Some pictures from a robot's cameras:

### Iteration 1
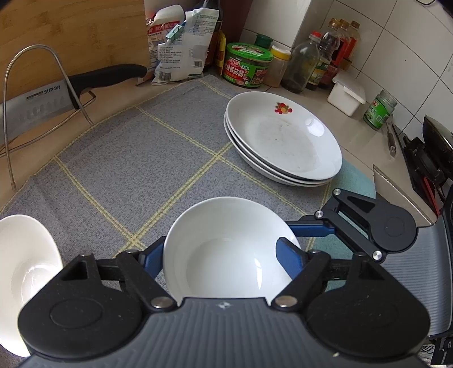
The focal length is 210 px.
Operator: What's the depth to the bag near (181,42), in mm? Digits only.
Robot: 312
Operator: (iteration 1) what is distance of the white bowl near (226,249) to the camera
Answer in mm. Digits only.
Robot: 164
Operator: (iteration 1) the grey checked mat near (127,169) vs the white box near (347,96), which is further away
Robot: white box

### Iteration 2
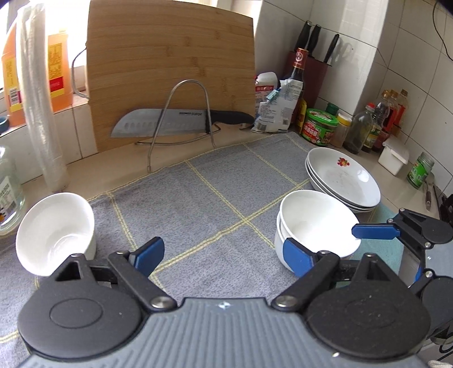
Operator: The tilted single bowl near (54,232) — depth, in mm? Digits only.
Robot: 202
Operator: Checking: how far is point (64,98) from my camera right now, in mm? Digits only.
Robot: 261
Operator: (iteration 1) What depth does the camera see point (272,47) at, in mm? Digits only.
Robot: 399
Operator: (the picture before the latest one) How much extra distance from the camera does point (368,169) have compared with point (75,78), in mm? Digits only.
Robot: 189
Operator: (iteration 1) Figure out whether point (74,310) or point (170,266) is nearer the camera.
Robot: point (74,310)
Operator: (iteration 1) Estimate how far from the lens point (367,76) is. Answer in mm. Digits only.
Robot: 649
